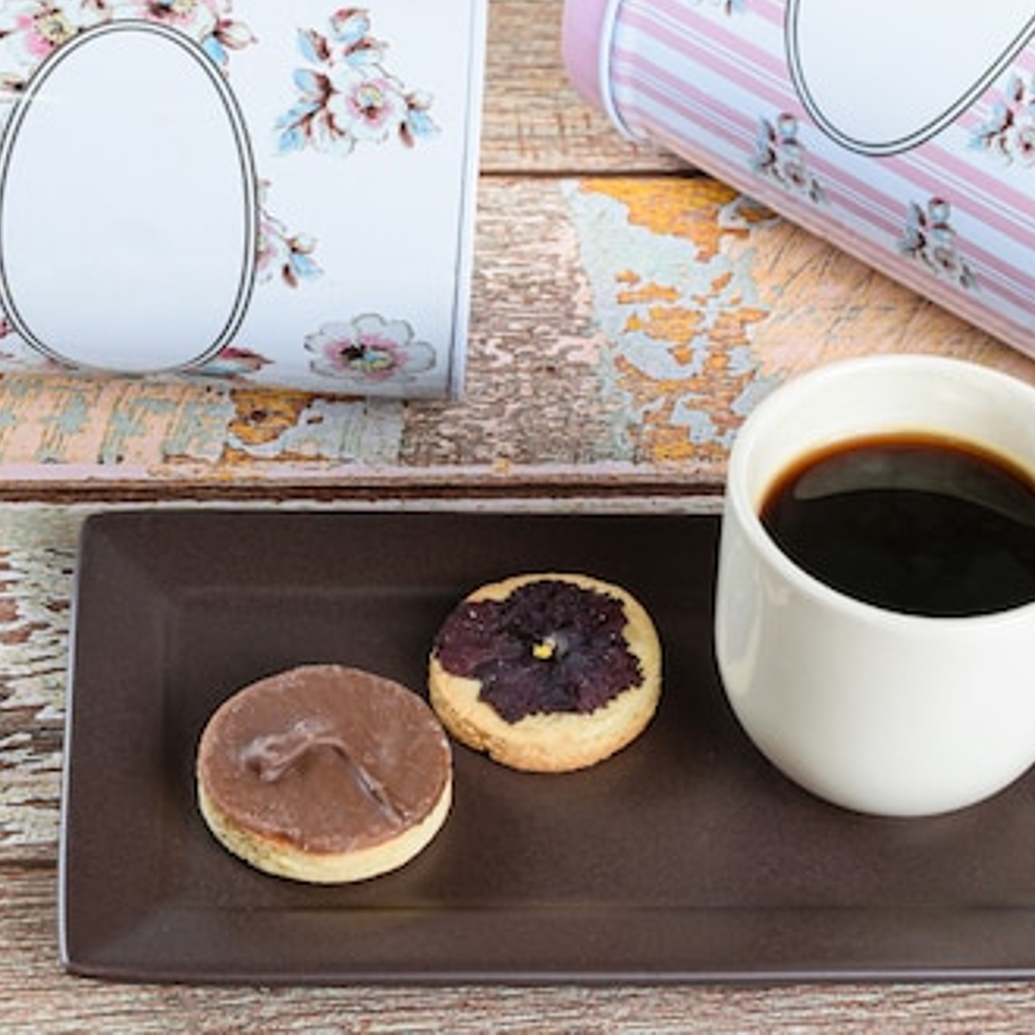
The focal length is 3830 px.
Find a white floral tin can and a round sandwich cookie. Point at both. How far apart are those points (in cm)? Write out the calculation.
White floral tin can: at (130, 155), depth ~ 88.6 cm
Round sandwich cookie: at (324, 776), depth ~ 81.3 cm
Difference across the image ~ 14.5 cm
Depth difference = 88.6 - 81.3 = 7.3 cm
Straight-line distance = sqrt(difference across the image**2 + depth difference**2) = sqrt(14.5**2 + 7.3**2) = 16.2 cm
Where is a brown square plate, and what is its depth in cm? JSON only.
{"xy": [559, 838], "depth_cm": 82.4}
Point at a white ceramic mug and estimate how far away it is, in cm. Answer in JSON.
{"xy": [942, 669], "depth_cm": 78.4}
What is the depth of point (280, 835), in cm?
80.0
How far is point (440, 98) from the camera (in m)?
0.899
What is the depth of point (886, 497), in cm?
82.6
